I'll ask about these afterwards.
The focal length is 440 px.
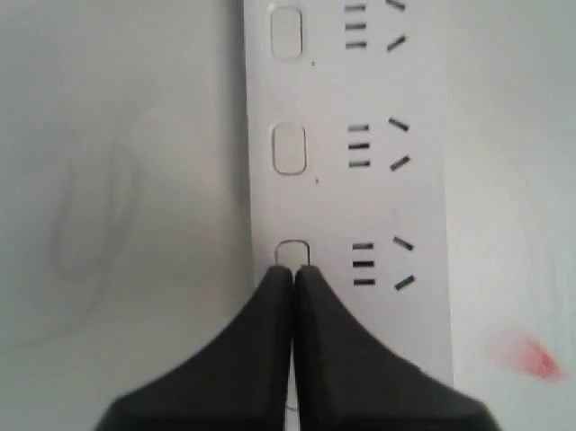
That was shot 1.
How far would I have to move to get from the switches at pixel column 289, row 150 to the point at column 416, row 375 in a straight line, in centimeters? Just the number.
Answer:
10.2
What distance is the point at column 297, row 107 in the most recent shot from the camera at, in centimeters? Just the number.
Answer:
15.7
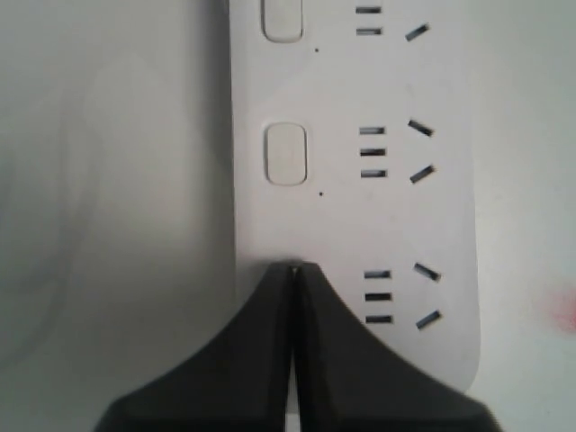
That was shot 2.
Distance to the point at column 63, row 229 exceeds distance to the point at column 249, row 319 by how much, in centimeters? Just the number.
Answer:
5.6
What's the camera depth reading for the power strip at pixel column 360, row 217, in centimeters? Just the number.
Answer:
13.2
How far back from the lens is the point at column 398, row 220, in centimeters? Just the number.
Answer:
13.3
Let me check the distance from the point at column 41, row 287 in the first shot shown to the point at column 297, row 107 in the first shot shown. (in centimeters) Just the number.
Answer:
13.8
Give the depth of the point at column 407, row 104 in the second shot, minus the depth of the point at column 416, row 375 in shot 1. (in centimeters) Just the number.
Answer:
7.0
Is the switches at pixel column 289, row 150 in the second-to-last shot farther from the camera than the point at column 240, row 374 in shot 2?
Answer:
Yes
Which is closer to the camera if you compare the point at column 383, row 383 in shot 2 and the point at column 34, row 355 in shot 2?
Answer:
point at column 383, row 383 in shot 2
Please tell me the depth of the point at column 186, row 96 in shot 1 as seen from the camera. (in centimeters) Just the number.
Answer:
19.4
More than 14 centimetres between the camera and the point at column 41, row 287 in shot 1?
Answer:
Yes
